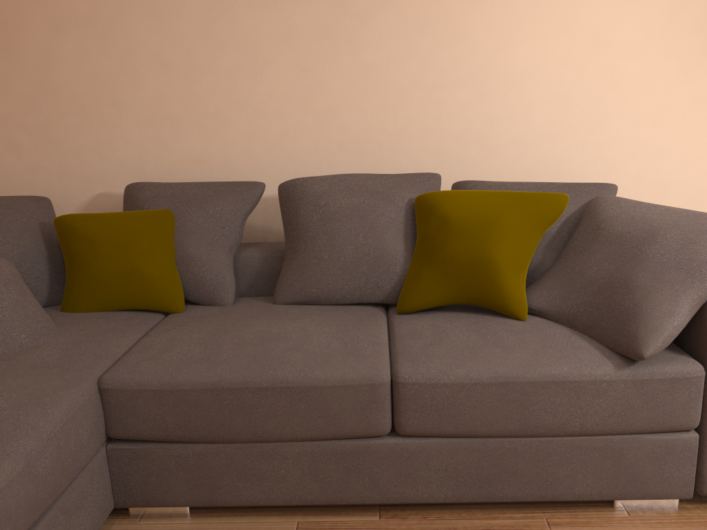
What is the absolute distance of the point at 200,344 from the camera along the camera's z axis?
2.27 metres

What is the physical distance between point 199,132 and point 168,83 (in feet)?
0.96

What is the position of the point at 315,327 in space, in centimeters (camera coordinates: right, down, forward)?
(-15, 24, 239)

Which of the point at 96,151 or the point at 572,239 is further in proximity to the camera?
the point at 96,151

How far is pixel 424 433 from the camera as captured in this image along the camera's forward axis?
2.07 meters

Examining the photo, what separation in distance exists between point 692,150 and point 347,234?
1.94m

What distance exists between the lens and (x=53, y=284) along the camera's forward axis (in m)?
2.88

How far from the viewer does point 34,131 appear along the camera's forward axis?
3.31 m

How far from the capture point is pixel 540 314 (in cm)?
237

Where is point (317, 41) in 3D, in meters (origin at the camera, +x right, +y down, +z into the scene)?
(-0.19, -1.15, 3.15)

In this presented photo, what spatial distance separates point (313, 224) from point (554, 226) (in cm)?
104

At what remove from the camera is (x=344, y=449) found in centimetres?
209

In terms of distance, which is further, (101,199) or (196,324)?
(101,199)

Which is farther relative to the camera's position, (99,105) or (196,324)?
(99,105)

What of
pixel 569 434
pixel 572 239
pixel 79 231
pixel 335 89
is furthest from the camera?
pixel 335 89

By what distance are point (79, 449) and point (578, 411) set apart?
160 cm

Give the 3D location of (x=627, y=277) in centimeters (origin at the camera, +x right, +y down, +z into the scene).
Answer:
(95, 4, 212)

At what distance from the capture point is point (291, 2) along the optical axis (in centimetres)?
311

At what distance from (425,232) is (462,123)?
0.93 meters

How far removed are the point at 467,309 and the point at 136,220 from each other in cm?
155

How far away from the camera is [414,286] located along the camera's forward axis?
255 centimetres

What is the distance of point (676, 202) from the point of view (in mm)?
3288

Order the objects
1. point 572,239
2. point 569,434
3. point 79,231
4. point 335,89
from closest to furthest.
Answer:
point 569,434 → point 572,239 → point 79,231 → point 335,89
